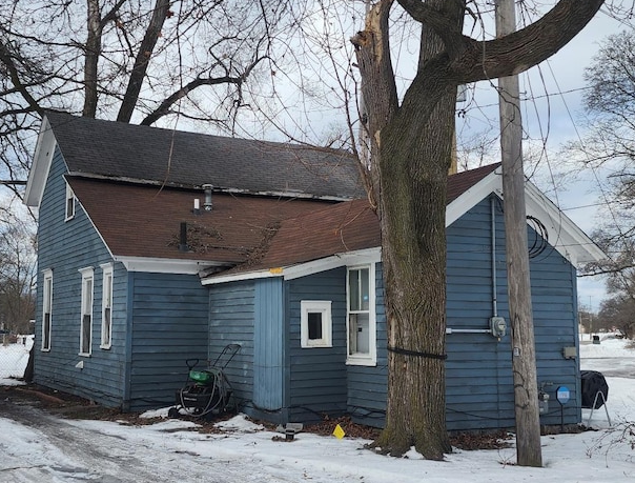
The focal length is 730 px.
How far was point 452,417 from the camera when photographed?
38.5 ft

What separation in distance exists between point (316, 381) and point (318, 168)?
33.1 ft

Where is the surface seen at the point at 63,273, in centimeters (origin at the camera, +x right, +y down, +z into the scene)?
(-660, 82, 1884)

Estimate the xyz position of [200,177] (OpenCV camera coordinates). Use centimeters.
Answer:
(-311, -170, 1929)

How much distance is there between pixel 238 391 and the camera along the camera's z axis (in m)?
13.8

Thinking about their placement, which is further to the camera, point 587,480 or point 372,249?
point 372,249

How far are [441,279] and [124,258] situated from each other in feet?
22.7

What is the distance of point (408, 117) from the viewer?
374 inches

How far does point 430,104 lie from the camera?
369 inches

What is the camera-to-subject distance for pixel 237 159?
21355 millimetres

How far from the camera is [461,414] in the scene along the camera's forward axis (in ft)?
38.7

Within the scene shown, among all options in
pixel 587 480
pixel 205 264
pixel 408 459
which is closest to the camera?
pixel 587 480

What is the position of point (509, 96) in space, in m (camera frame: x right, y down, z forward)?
(2.41, -1.82, 9.15)

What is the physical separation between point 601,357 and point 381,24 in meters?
33.4

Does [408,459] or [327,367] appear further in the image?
[327,367]

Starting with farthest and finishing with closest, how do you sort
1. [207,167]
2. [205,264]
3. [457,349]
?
1. [207,167]
2. [205,264]
3. [457,349]

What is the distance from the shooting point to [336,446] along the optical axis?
10350mm

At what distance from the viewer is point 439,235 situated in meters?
9.87

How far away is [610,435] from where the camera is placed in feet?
39.2

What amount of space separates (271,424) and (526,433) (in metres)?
5.03

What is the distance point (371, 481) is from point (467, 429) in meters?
4.04

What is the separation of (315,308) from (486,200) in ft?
11.6

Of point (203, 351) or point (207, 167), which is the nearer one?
point (203, 351)
